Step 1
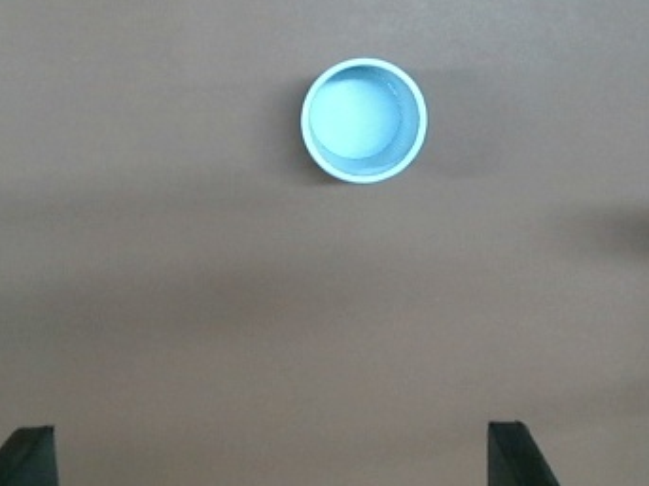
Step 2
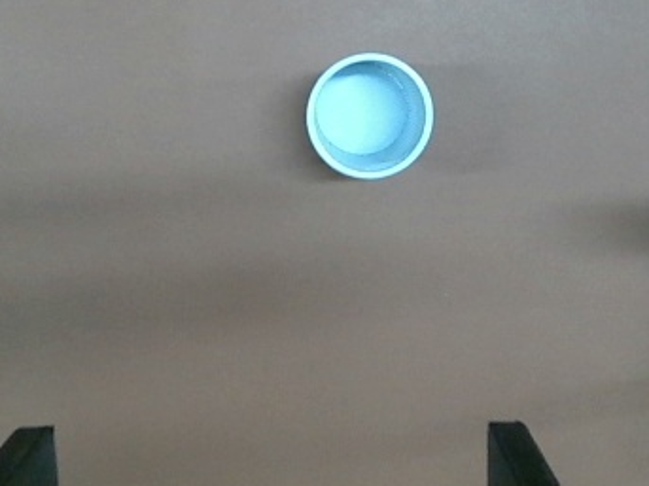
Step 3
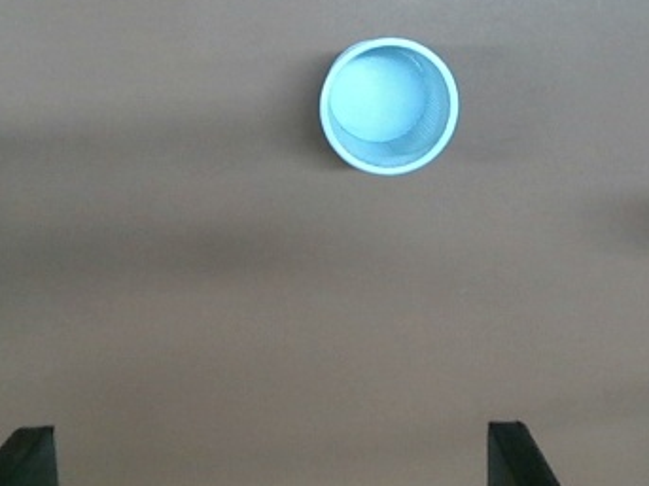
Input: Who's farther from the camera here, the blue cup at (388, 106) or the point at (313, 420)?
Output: The point at (313, 420)
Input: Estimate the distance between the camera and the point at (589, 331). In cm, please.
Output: 61.9 centimetres
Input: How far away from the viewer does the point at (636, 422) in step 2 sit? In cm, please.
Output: 67.1 centimetres
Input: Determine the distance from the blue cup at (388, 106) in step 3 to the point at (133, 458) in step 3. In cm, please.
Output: 38.1 centimetres
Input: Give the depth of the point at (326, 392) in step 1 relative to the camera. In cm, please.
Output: 67.1 centimetres
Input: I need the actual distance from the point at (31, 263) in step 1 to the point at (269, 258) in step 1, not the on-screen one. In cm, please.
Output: 21.0 centimetres
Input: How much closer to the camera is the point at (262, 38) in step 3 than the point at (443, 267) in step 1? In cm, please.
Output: 9.0 centimetres
